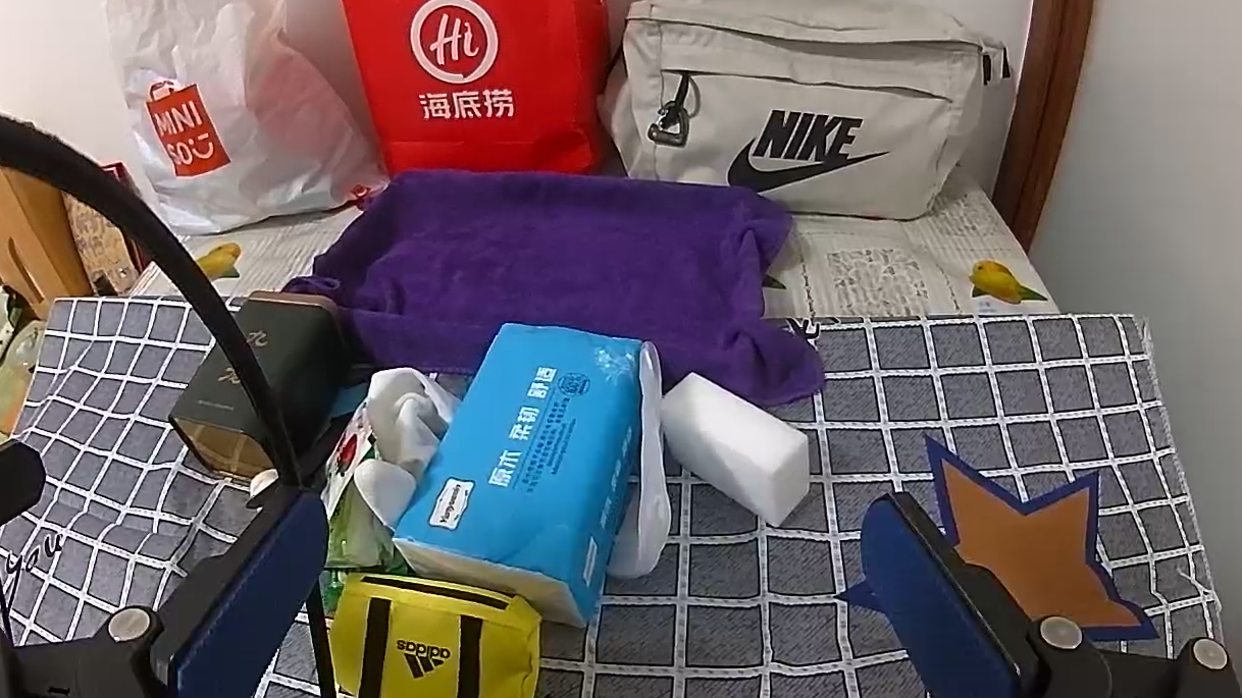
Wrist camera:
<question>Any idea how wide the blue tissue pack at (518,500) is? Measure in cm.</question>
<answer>9.7 cm</answer>
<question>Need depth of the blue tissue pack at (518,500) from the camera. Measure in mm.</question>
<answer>278 mm</answer>
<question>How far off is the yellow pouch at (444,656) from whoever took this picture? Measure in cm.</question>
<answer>25.3 cm</answer>
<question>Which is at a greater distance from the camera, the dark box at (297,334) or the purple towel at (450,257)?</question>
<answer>the purple towel</answer>
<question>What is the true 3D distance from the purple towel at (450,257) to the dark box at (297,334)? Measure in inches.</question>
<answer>6.8 in</answer>
